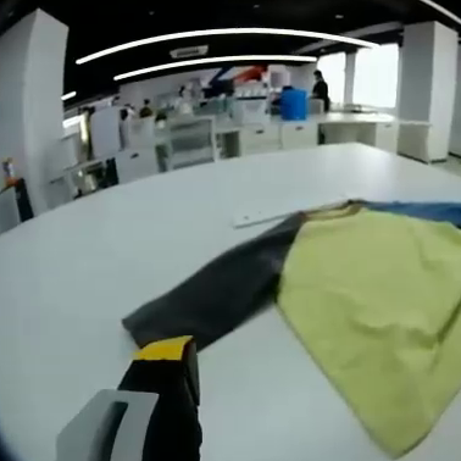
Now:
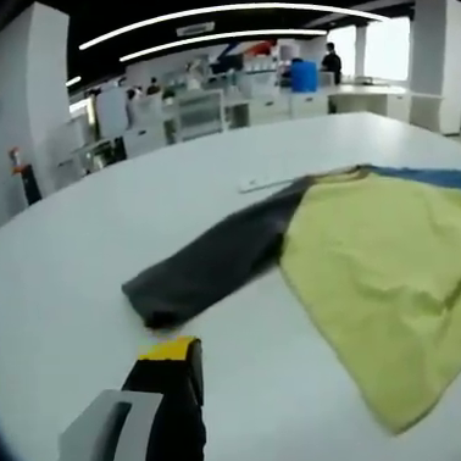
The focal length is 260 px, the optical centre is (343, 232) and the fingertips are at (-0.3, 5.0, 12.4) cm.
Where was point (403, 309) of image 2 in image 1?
[396, 344]
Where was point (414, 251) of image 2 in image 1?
[405, 288]
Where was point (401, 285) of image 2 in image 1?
[394, 322]
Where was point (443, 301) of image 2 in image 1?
[434, 335]
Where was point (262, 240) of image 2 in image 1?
[259, 279]
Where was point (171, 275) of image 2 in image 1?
[170, 310]
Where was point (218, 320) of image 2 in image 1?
[217, 358]
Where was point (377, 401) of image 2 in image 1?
[374, 429]
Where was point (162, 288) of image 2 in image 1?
[162, 324]
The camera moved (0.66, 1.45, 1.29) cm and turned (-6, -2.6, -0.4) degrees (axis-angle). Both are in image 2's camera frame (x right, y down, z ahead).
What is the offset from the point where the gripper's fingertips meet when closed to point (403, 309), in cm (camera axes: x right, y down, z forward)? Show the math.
Match in image 1: (396, 344)
Lens distortion: too large to triangulate
Depth by eye ≈ 23.6 cm
Right of the camera ≈ 5.7 cm
Down from the camera ≈ 7.3 cm
From the fingertips = (right, down, depth) - fingertips = (5.7, 7.3, 23.6) - (-0.3, 5.0, 12.4) = (6.0, 2.3, 11.2) cm
Would closing now pinch that exact spot? no
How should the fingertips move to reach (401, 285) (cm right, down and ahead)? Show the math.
Match in image 1: (394, 322)
Lens distortion: small
With the camera's turn undone = (394, 322) rotated by (6, 2.6, 0.4) degrees = (404, 294)
Parallax in y = 294 - 285 = 9 px, too small to triangulate
Depth by eye ≈ 25.9 cm
Right of the camera ≈ 6.0 cm
Down from the camera ≈ 5.5 cm
From the fingertips = (right, down, depth) - fingertips = (6.0, 5.5, 25.9) - (-0.3, 5.0, 12.4) = (6.3, 0.5, 13.5) cm
Would closing now pinch that exact spot? no
